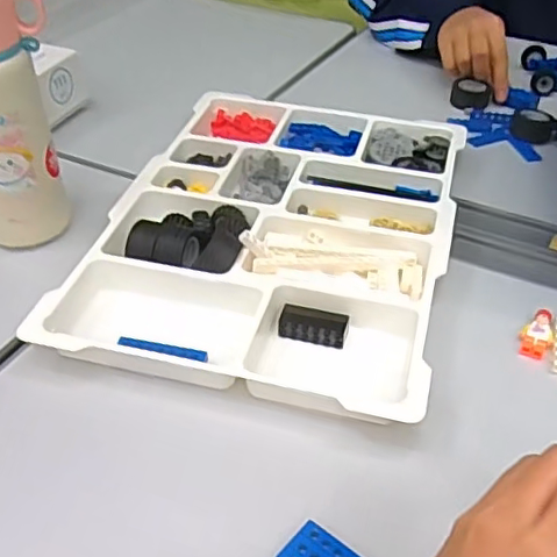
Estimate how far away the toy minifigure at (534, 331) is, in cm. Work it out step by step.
Endpoints: (539, 309), (539, 360)
Real size ≈ 3.7 cm
Apparent size = 360 - 309 = 51 px
Focal length ≈ 670 px
Distance = focal length · real size / apparent size = 670 · 3.7 / 51 = 48.6 cm
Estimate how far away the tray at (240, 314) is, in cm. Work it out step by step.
Endpoints: (20, 325), (432, 384)
Real size ≈ 34.4 cm
Apparent size = √((432 - 20)² + (384 - 325)²) = 416 px
Distance = focal length · real size / apparent size = 670 · 34.4 / 416 = 55.4 cm
